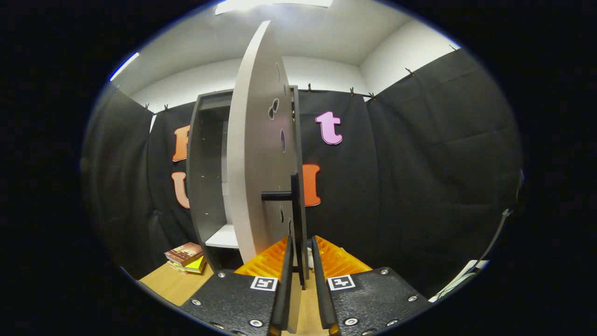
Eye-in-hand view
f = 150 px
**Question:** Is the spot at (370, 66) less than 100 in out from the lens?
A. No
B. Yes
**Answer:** B

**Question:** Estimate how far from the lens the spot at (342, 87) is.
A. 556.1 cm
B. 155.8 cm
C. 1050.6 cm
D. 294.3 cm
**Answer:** B

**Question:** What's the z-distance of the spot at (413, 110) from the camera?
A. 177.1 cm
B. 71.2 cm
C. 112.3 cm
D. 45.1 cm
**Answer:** B

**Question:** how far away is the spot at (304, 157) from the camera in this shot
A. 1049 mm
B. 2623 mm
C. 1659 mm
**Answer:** A

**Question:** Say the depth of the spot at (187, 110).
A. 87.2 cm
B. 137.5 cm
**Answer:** A

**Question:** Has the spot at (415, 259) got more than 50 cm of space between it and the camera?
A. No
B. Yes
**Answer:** B

